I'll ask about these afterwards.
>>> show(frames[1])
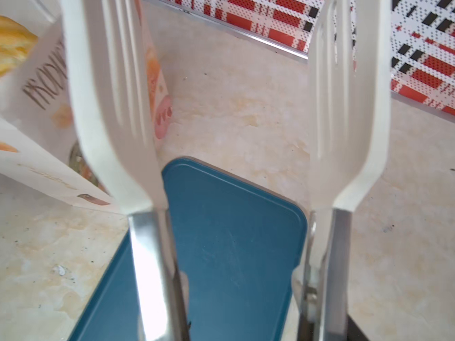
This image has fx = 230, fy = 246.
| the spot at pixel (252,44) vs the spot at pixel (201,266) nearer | The spot at pixel (201,266). |
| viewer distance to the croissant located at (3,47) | 8.7 in. |
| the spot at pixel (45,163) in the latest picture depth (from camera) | 8.7 in. |
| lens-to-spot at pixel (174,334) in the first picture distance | 2.2 in. |
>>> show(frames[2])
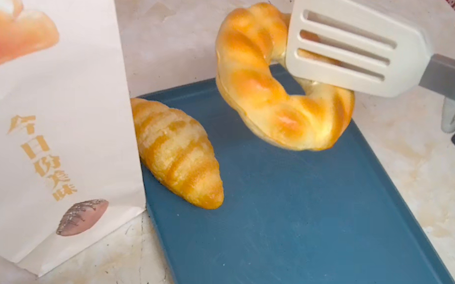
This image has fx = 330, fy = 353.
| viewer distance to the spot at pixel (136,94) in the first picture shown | 2.9 in. |
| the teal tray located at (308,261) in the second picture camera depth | 12.7 in. |
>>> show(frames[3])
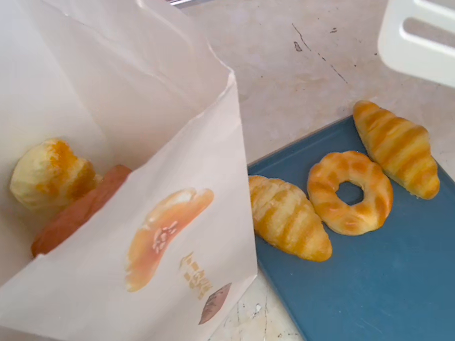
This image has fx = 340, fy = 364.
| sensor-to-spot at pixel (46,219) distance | 13.6 in. |
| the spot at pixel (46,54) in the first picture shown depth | 6.6 in. |
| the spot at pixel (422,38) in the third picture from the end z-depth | 17.6 in. |
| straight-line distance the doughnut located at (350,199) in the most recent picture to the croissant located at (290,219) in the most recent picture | 3.9 in. |
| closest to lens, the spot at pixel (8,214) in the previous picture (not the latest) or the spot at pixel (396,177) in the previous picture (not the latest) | The spot at pixel (8,214) in the previous picture (not the latest). |
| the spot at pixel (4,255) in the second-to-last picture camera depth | 8.7 in. |
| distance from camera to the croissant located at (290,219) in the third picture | 13.6 in. |
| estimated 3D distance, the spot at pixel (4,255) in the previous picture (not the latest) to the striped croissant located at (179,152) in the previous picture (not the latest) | 6.0 in. |
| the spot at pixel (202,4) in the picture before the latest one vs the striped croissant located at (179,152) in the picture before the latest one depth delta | 7.2 in. |
